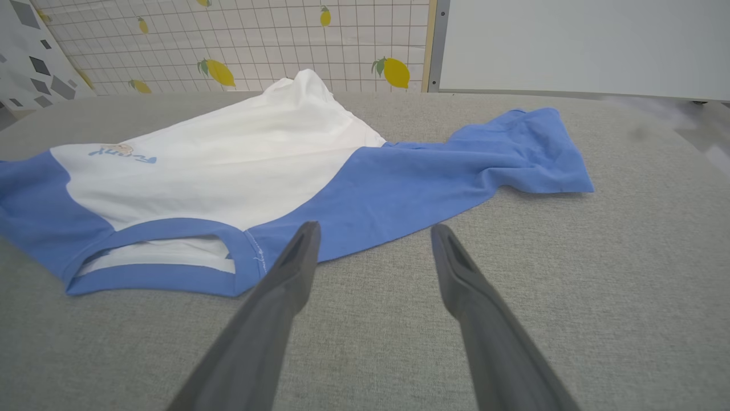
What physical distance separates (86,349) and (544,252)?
0.336 m

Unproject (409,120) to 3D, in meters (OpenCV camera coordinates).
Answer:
(0.056, -0.106, 0.354)

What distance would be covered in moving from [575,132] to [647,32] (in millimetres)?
962

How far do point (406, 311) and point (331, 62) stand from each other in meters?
0.863

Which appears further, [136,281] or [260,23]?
[260,23]

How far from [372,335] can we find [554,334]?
4.57 inches

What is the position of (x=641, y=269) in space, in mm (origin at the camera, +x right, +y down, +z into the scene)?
(210, 49, 207)

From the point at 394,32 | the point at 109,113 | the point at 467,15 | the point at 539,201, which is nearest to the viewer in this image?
the point at 539,201

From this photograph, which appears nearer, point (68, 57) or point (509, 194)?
point (509, 194)

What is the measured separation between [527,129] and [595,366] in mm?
221

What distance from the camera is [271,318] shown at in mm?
69

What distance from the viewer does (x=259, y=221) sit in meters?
0.237

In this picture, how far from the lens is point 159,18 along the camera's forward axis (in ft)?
2.693

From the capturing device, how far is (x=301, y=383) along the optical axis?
0.546 feet

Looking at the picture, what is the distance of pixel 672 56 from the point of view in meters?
0.890

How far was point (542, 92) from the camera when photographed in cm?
102.9

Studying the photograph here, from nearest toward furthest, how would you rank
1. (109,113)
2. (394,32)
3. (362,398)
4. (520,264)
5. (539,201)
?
(362,398)
(520,264)
(539,201)
(109,113)
(394,32)

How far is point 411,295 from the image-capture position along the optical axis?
0.193 meters

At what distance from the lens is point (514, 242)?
0.716ft

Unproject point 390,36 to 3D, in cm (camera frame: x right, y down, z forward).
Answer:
(7.3, -48.1, 80.0)

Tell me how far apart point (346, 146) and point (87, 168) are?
0.804 feet

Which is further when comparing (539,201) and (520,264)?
(539,201)

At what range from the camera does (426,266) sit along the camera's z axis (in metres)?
0.206
